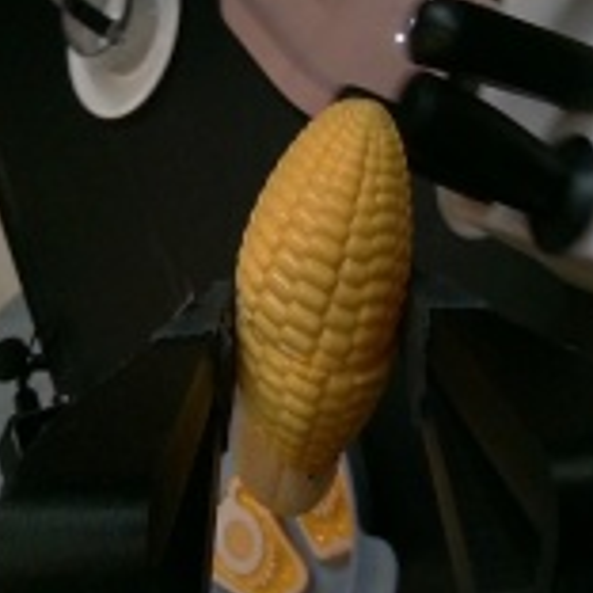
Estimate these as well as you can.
I want the depth gap: how far behind the spot at pixel [442, 458] is the spot at pixel [191, 9]? 0.286 metres
I need the actual distance from the spot at pixel [248, 344] to the point at [161, 5], not the on-screen one. 0.342 metres
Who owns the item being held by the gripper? The photo doesn't show who owns it, so I can't tell.
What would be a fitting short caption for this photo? Gripper holding a yellow corn cob
At what distance from the camera does the spot at pixel [382, 58] appear? 0.330 metres
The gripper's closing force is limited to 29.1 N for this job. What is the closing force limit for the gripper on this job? The closing force limit is 29.1 N.
Check whether the point at [161, 5] lies at a greater depth than the spot at pixel [560, 572]. Yes
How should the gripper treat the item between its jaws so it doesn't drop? Keep a steady, gentle grip
